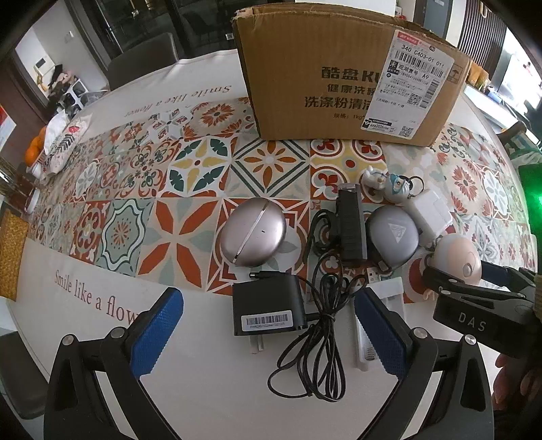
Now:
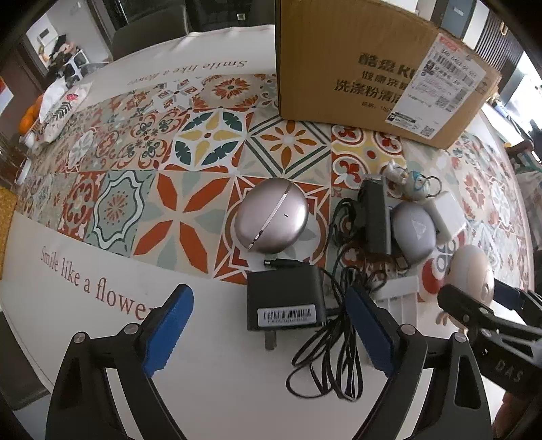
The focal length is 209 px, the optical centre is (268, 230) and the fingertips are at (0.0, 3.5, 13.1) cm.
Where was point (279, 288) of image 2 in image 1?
[259, 296]
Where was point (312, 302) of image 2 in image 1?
[289, 308]
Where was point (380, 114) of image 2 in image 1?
[355, 122]
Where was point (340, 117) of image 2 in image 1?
[316, 131]
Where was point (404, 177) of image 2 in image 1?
[381, 182]
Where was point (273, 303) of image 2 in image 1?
[255, 310]
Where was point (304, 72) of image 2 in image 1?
[273, 95]
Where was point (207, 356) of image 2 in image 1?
[201, 360]
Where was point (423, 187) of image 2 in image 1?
[402, 189]
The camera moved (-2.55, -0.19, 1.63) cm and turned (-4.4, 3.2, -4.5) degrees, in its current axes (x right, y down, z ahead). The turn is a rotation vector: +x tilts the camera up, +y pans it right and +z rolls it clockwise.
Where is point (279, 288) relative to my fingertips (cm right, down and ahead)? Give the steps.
Match in image 1: (259, 296)
Lens distortion: small
With the camera's turn undone = (259, 296) rotated by (4.4, -3.2, 4.5) degrees = (243, 278)
Parallax in x = 243 - 279 = -36 px
Pixels from centre = 243 - 268 = -25 px
Depth = (focal length * move right - pixels from centre * move ahead) / parallax = (209 * (-2.55) - (-25) * 1.63) / (-36) = (-532.95 - (-40.75)) / (-36) = -492.2 / (-36) = 13.7 cm
Right of the camera = (x - centre x) * depth / focal length = (279 - 268) * 13.7 / 209 = 0.7 cm
Down from the camera = (y - centre y) * depth / focal length = (288 - 230) * 13.7 / 209 = 3.8 cm
From the fingertips = (right, down, depth) - fingertips = (0.7, 3.8, 13.7) - (0.0, 3.5, 13.1) = (0.7, 0.3, 0.6) cm
Is that point where the fingertips would close? yes
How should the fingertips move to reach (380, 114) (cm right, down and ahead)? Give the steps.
Match in image 1: (355, 122)
Lens distortion: too large to triangulate
Depth by eye ≈ 17.5 cm
Right of the camera ≈ 12.0 cm
Down from the camera ≈ -12.4 cm
From the fingertips = (right, down, depth) - fingertips = (12.0, -12.4, 17.5) - (0.0, 3.5, 13.1) = (12.0, -15.9, 4.4) cm
Is that point where the fingertips would close? no
